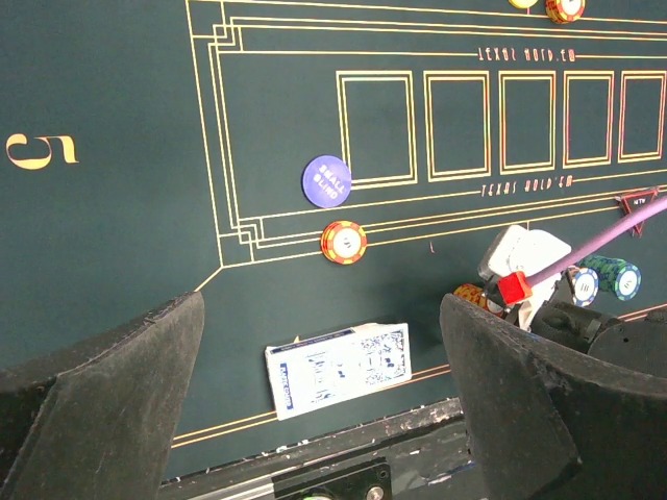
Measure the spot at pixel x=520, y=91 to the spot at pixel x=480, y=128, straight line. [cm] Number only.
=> 6.5
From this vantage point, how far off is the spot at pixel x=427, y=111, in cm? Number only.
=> 40.4
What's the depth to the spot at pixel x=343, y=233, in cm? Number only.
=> 38.4
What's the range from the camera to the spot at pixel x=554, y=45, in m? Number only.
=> 0.444
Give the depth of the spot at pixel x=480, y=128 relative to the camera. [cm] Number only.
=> 42.8
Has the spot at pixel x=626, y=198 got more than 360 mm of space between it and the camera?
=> yes
